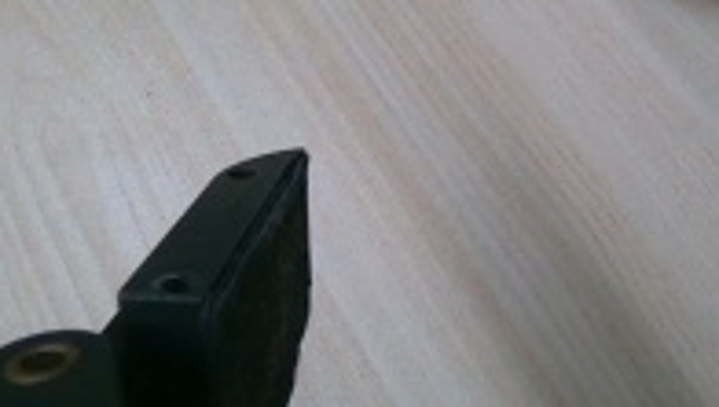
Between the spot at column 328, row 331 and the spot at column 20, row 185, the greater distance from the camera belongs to the spot at column 20, row 185.
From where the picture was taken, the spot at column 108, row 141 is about 0.188 metres away.
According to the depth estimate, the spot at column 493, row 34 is 0.168 metres from the camera.
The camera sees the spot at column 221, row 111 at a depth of 0.181 metres.
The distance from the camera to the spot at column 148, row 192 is 0.182 metres.
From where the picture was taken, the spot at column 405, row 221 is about 0.165 metres away.
